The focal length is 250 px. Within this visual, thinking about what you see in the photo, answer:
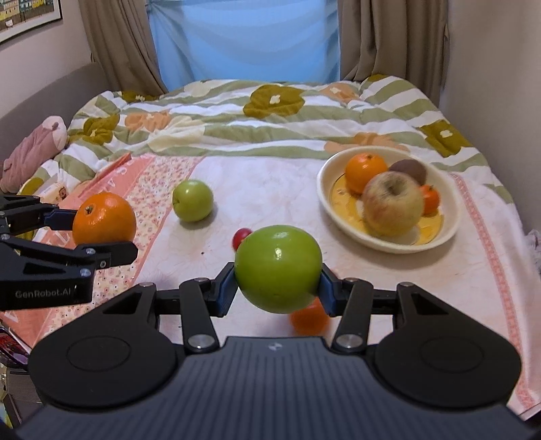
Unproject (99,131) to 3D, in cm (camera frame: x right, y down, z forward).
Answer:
(-78.3, -34.5, 89.9)

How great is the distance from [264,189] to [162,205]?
15.6 cm

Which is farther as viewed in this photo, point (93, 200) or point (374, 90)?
point (374, 90)

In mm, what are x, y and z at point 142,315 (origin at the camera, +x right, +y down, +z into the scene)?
(-41, 33, 66)

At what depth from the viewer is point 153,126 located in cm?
94.7

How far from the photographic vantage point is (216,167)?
415mm

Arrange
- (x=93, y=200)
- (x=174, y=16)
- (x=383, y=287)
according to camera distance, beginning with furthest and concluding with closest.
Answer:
(x=174, y=16), (x=383, y=287), (x=93, y=200)

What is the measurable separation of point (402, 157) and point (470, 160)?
494mm

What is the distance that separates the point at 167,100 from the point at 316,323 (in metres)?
1.354

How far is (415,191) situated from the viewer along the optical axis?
0.788 ft

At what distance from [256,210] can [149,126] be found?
864 millimetres

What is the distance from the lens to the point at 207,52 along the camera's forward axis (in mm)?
1313

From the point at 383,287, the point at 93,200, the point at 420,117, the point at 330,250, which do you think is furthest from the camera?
the point at 420,117

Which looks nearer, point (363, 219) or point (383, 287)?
point (383, 287)

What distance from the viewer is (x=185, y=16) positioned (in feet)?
3.758

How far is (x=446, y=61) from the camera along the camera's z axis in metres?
0.975

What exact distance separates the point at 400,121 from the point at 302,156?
409 millimetres

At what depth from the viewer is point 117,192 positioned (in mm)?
384

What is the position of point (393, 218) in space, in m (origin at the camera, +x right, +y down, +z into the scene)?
(0.122, 0.011, 0.238)

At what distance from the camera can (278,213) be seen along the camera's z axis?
0.326m

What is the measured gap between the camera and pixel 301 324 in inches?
7.89

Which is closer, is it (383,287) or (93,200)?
(93,200)

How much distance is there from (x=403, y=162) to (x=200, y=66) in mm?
1494
